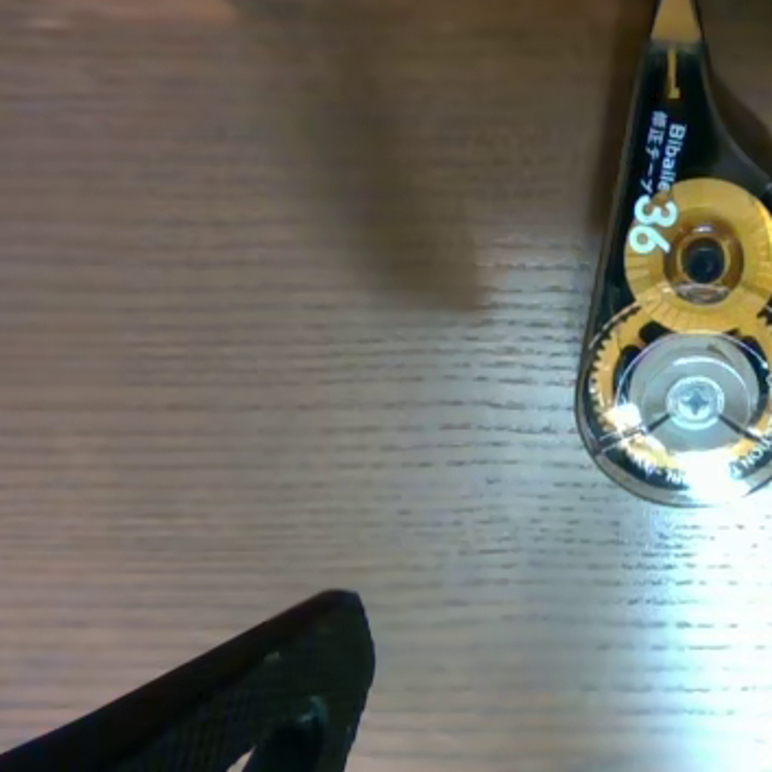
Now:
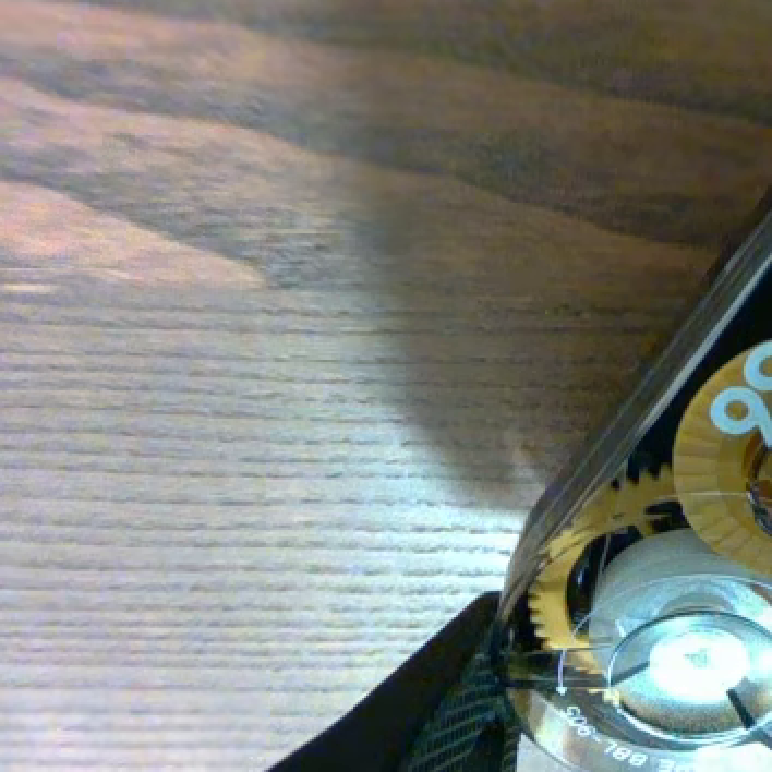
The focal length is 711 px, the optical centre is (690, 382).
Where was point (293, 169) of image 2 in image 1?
out of view
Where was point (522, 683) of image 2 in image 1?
moved
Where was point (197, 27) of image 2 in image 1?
out of view
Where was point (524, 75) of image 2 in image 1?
out of view
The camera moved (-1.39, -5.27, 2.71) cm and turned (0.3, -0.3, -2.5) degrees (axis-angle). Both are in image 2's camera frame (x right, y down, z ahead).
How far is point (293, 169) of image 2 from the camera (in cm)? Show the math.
Match in image 1: out of view, so can't triangulate
Estimated depth ≈ 9.0 cm
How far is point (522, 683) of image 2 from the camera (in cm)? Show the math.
Match in image 1: it moved, so can't triangulate
Estimated depth ≈ 8.2 cm
